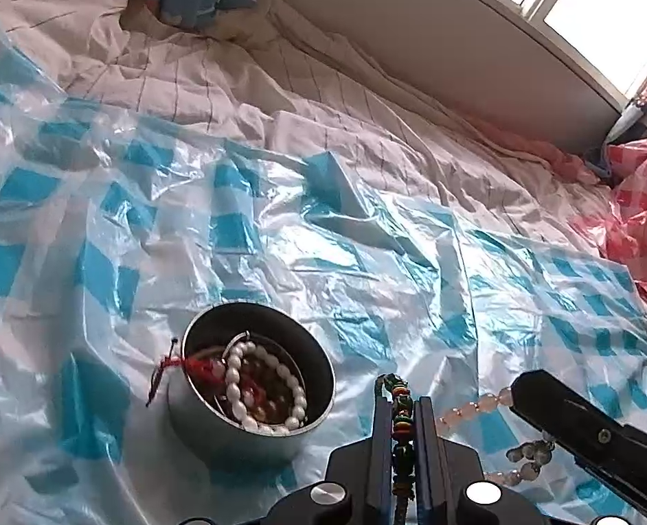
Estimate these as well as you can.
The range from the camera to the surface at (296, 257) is 42 centimetres.
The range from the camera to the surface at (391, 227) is 55 centimetres.
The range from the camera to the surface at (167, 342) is 27 centimetres.
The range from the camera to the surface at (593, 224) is 100 centimetres.
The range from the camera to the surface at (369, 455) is 9 centimetres.
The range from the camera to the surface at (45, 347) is 22 centimetres.
